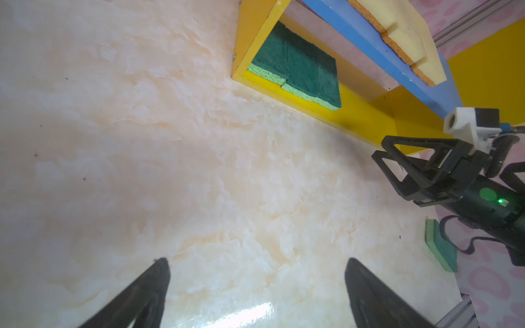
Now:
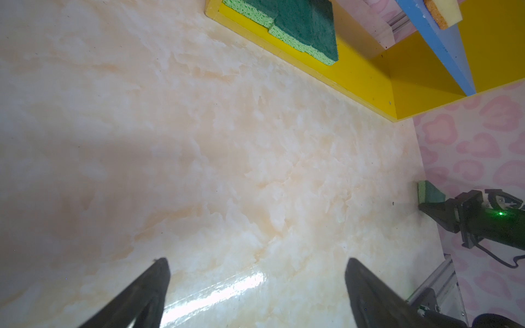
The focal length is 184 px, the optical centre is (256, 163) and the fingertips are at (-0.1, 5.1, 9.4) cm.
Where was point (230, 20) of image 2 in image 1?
[251, 82]
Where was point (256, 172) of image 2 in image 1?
[269, 205]
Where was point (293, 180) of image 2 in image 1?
[301, 213]
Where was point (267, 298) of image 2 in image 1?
[276, 320]
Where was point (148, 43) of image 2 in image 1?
[189, 104]
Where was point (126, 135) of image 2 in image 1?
[171, 175]
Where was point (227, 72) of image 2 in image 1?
[247, 122]
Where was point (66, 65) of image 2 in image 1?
[136, 125]
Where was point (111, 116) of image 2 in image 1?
[161, 161]
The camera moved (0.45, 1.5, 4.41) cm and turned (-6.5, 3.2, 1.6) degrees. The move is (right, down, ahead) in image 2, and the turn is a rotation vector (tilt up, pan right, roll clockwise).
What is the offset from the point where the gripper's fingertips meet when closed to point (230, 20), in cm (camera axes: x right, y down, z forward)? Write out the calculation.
Same point in image 1: (251, 82)
Lens distortion: small, but non-square pixels can throw off triangulation
Depth ≈ 23.0 cm
Right of the camera ≈ -3.1 cm
Down from the camera ≈ -16.7 cm
From the fingertips = (right, down, depth) - fingertips = (-3.1, -16.7, 23.0) - (-0.1, 5.1, 9.4) = (-3.0, -21.8, 13.6) cm
Between the fingers? no
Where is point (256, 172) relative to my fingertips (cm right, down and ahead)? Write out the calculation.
Same point in image 1: (269, 205)
Lens distortion: small, but non-square pixels can throw off triangulation
Depth ≈ 22.4 cm
Right of the camera = (x - centre x) × depth / focal length = (256 - 256) × 22.4 / 184 = 0.0 cm
Down from the camera = (y - centre y) × depth / focal length = (172 - 163) × 22.4 / 184 = 1.1 cm
From the fingertips = (right, down, depth) - fingertips = (0.0, 1.1, 22.4) - (-0.1, 5.1, 9.4) = (0.1, -4.0, 13.0) cm
Between the fingers? no
